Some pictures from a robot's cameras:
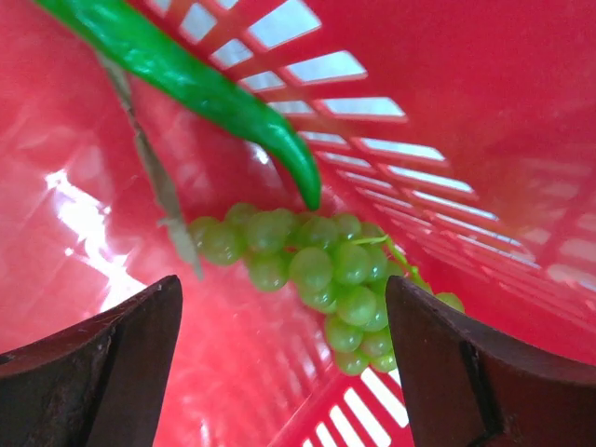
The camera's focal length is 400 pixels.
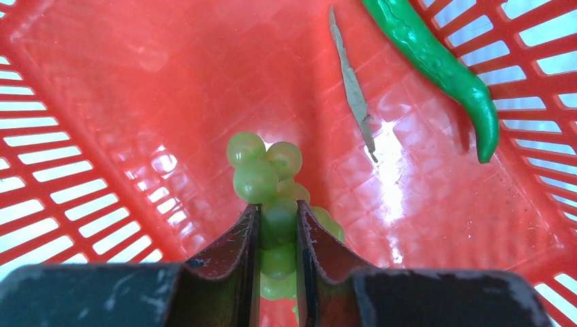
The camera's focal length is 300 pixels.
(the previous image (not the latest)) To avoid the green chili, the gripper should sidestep right.
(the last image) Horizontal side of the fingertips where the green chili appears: right
